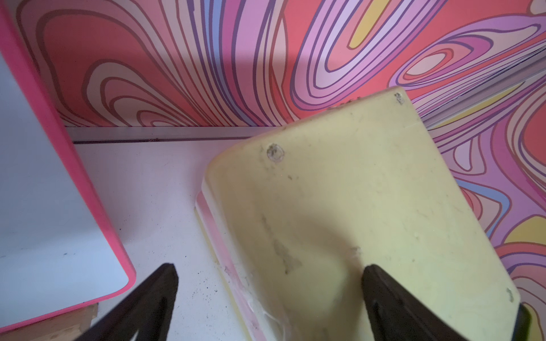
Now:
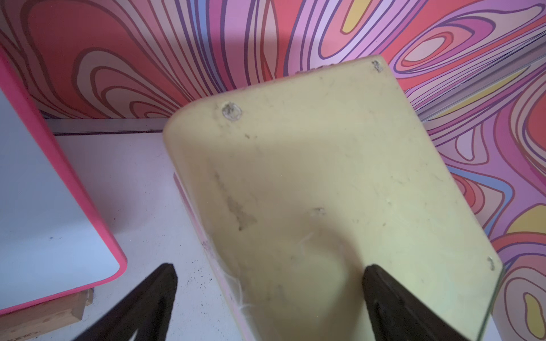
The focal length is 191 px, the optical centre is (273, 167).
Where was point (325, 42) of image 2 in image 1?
[331, 57]
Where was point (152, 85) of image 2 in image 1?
[161, 95]
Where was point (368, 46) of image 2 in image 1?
[373, 61]
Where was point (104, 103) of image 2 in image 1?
[111, 112]
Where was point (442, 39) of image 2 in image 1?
[443, 55]
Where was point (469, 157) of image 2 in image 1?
[467, 167]
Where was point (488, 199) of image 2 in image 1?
[486, 208]
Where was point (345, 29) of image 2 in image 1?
[351, 44]
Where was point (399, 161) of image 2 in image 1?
[413, 181]
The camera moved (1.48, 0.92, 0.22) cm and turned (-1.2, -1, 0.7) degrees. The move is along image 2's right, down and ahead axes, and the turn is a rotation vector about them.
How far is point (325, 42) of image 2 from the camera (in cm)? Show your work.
In image 1: (331, 57)
Lens distortion: small, but non-square pixels can throw off triangulation
Depth ≈ 28.1 cm
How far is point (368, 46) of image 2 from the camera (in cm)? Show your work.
In image 1: (373, 61)
Lens distortion: small, but non-square pixels can throw off triangulation
Depth ≈ 31.2 cm
